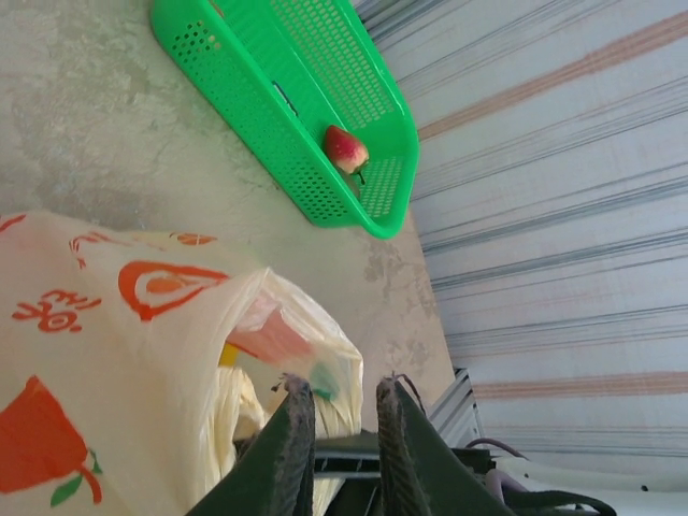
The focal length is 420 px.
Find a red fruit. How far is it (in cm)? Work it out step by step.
Position in the image: (345, 149)
Opposite edges: (325, 138), (365, 164)
Size in pixels = sqrt((365 - 325)^2 + (164 - 138)^2) = 48 px
Physical size: about 6.7 cm
Distance from the camera = focal length * physical size / size in pixels = 420 * 6.7 / 48 = 58.6 cm
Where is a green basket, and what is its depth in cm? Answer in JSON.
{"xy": [287, 69], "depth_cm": 56.4}
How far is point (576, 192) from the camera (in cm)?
69.7
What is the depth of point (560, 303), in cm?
73.2
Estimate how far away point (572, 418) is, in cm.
74.2
